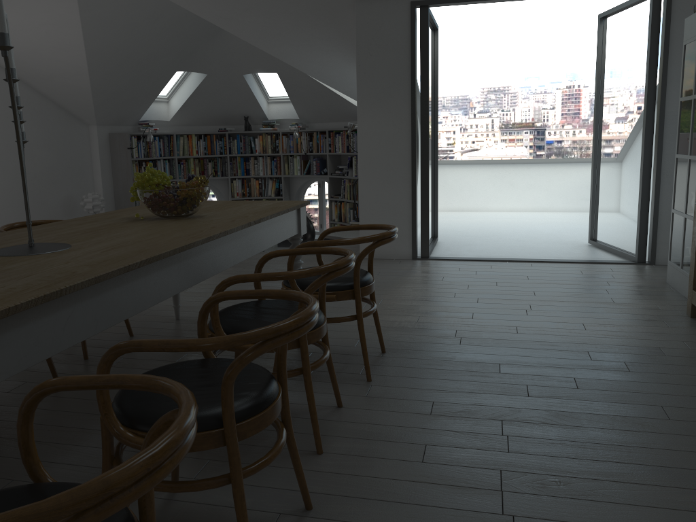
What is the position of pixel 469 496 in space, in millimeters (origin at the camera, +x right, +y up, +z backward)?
(400, -836, -1987)

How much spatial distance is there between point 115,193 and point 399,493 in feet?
27.8

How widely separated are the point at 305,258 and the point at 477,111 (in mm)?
17368

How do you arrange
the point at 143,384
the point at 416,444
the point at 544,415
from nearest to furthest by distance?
the point at 143,384, the point at 416,444, the point at 544,415

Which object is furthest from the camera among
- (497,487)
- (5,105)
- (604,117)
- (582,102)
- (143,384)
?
(604,117)

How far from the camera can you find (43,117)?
26.5 feet

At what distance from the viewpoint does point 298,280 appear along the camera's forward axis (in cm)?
299

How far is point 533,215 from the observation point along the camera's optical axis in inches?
354

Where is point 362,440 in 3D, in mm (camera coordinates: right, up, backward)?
(58, -779, -2373)

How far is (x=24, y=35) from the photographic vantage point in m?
6.63

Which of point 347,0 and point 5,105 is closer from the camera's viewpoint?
point 347,0

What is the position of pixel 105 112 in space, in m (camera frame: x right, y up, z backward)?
(-3.52, 1.89, -8.73)

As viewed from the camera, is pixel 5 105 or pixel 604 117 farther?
pixel 604 117

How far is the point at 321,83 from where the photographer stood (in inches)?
360

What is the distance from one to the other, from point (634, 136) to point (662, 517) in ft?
70.8

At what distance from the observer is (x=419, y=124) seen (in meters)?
8.04

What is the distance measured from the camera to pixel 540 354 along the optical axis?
3261 millimetres

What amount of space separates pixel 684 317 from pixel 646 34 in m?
27.5

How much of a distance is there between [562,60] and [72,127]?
1685cm

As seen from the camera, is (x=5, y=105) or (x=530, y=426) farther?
(x=5, y=105)

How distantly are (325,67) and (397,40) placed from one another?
146 cm

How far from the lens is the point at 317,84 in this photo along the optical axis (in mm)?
9230

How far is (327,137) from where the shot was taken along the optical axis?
32.9ft
